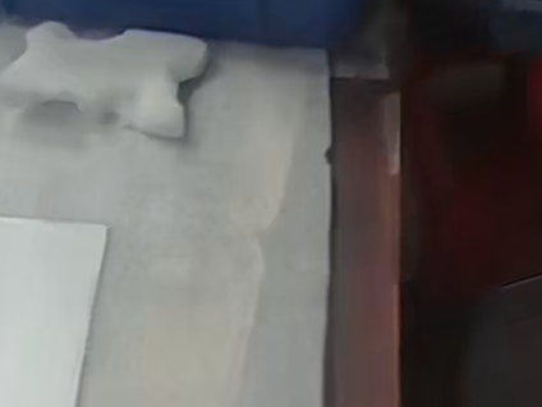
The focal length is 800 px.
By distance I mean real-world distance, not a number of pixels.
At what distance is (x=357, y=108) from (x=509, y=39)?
1.110 ft

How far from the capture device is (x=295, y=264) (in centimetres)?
39.4

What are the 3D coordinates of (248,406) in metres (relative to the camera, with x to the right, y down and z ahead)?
(-0.010, 0.091, 0.359)

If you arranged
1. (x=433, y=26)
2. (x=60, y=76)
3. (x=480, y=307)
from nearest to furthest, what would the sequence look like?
(x=60, y=76)
(x=480, y=307)
(x=433, y=26)

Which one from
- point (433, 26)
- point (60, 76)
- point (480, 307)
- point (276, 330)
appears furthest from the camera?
point (433, 26)

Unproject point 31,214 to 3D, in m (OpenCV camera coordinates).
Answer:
(-0.122, 0.005, 0.412)

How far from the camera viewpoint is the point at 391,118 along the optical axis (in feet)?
1.44

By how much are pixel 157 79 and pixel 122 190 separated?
0.211 ft

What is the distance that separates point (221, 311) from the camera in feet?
1.26

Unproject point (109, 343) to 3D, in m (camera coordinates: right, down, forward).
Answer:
(-0.075, 0.065, 0.377)

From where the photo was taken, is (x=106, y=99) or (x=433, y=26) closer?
(x=106, y=99)

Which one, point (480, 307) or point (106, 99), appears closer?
point (106, 99)

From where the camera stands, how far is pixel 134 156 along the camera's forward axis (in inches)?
16.72

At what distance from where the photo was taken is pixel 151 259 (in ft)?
1.31

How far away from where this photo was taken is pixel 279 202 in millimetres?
411

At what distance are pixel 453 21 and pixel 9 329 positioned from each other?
44.6cm

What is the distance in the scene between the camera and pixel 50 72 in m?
0.43

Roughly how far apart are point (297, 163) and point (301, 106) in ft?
0.12

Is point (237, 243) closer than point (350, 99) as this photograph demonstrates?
Yes

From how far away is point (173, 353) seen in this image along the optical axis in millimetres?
375

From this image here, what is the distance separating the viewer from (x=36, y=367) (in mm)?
371

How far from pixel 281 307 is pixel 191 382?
55mm

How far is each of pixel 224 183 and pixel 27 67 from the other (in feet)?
0.41
